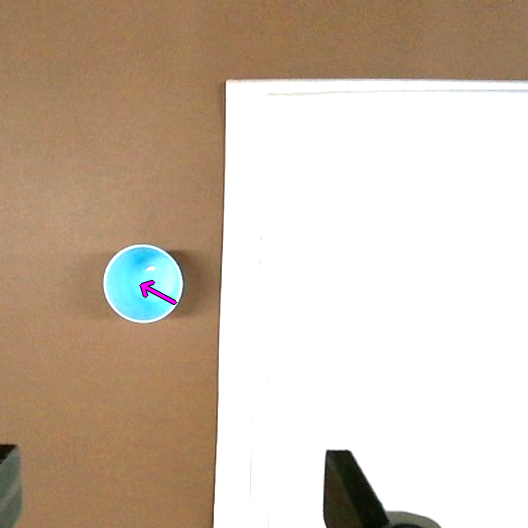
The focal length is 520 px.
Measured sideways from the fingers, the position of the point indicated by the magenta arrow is 6.2 centimeters left.
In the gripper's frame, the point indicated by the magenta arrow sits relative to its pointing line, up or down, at 1.6 centimeters up.
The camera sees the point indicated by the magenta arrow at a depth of 58.7 centimeters.
